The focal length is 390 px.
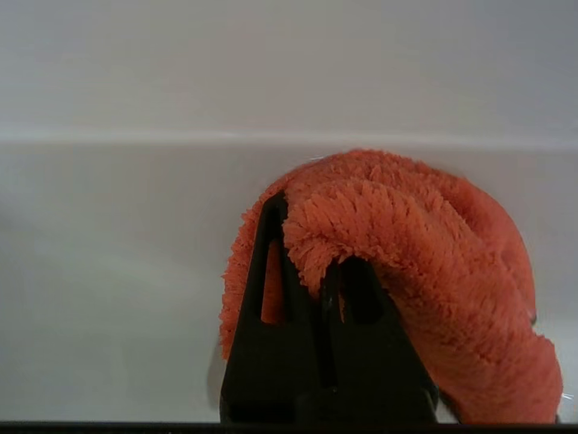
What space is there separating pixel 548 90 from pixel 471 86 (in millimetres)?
29

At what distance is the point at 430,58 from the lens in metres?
0.158

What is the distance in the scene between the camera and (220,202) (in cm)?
15.8

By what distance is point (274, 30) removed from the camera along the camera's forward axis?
164 mm

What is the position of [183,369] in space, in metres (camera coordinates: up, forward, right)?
(-0.069, 0.173, -0.048)

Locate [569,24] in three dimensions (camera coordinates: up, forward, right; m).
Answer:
(0.079, 0.167, 0.115)

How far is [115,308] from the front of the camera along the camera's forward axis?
0.537 ft

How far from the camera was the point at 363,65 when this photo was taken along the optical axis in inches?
6.15

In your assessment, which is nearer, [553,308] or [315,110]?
[315,110]

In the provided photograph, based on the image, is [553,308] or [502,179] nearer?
[502,179]

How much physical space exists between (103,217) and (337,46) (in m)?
0.118

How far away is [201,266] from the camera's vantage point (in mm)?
181

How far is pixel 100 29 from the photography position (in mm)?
163

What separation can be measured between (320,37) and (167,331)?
144 millimetres

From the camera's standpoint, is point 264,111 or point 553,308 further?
point 553,308

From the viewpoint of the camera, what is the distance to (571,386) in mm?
209

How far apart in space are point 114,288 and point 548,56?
0.201 m
